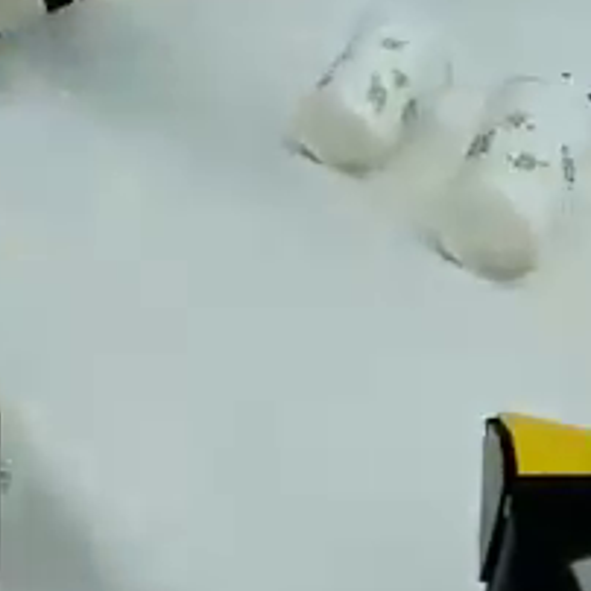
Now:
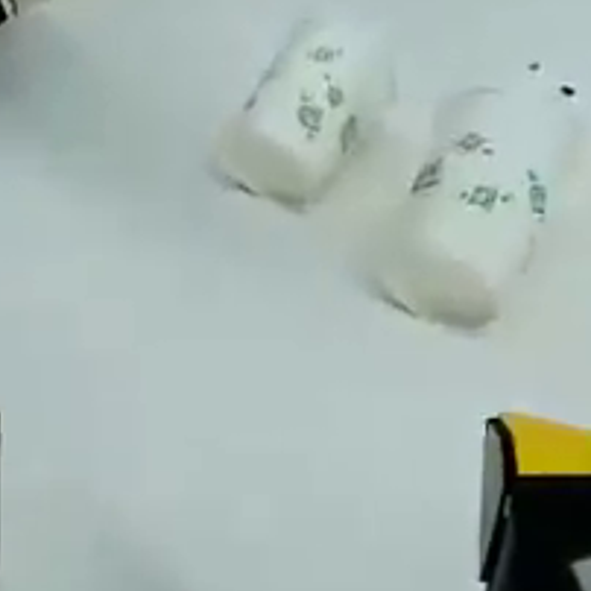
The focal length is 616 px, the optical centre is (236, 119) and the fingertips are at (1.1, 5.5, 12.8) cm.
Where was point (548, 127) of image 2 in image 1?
[579, 123]
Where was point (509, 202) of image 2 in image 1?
[547, 168]
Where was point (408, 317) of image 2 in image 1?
[457, 269]
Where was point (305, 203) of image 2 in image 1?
[369, 170]
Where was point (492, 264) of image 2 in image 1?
[533, 216]
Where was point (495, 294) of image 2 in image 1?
[536, 242]
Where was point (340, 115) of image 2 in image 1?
[403, 97]
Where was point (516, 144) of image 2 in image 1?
[553, 126]
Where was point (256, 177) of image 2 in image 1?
[324, 145]
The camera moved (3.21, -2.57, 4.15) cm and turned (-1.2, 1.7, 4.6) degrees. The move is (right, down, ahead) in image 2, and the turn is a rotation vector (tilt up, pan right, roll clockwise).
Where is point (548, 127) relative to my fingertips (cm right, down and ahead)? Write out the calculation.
In image 1: (579, 123)
Lens distortion: too large to triangulate
Depth ≈ 24.8 cm
Right of the camera ≈ 13.8 cm
Down from the camera ≈ 0.3 cm
From the fingertips = (right, down, depth) - fingertips = (13.8, 0.3, 24.8) - (1.1, 5.5, 12.8) = (12.7, -5.2, 12.0) cm
If I closed now, would that point be between the fingertips? no
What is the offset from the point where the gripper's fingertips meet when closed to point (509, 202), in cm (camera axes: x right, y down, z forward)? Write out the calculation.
In image 1: (547, 168)
Lens distortion: significant, but it mostly cancels in the depth
With the camera's turn undone = (547, 168) rotated by (1.2, -1.7, -4.6) degrees = (526, 130)
Shift in y = 130 - 202 = -72 px
Pixels from centre = 130 - 119 = 11 px
Depth = (focal length * move down - pixels from centre * move ahead) / shift = (616 * (-2.57) - 11 * 4.15) / (-72) = (-1583.12 - 45.65) / (-72) = -1628.77 / (-72) = 22.6 cm
Right of the camera ≈ 10.8 cm
Down from the camera ≈ 3.3 cm
From the fingertips = (right, down, depth) - fingertips = (10.8, 3.3, 22.6) - (1.1, 5.5, 12.8) = (9.7, -2.2, 9.8) cm
If I closed now, would that point be between the fingertips? no
